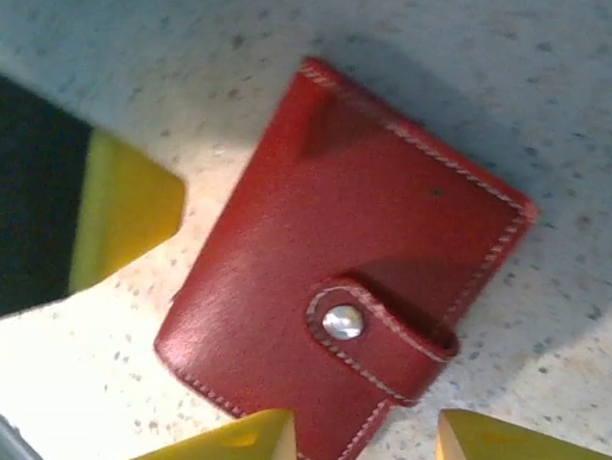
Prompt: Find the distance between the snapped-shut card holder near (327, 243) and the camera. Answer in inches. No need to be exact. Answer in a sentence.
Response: Its depth is about 6 in.

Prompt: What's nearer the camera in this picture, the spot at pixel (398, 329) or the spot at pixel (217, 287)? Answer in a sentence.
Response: It looks like the spot at pixel (398, 329) is nearer.

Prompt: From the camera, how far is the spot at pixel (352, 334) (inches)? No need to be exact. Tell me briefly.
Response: Looks like 6 in.

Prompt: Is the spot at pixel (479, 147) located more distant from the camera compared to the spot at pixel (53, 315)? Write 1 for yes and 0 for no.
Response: 0

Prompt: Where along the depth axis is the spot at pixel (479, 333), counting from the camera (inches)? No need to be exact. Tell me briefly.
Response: 6 in from the camera.

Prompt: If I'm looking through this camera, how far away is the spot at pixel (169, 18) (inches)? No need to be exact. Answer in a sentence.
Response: It's roughly 7 in from the lens.

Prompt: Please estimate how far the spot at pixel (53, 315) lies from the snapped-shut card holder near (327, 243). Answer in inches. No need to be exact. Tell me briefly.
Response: Somewhere around 5 in.

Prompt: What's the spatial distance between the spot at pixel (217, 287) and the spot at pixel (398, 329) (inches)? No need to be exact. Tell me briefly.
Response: Estimated: 2 in.

